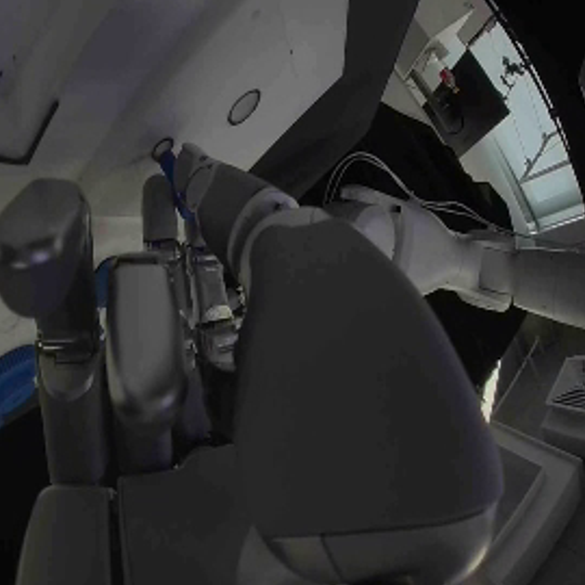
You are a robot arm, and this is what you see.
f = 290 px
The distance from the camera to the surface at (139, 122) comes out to 0.096 m.
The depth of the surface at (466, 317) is 1.379 m.
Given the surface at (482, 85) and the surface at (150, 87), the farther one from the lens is the surface at (482, 85).
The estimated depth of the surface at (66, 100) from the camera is 0.063 m.
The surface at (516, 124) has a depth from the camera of 2.525 m.
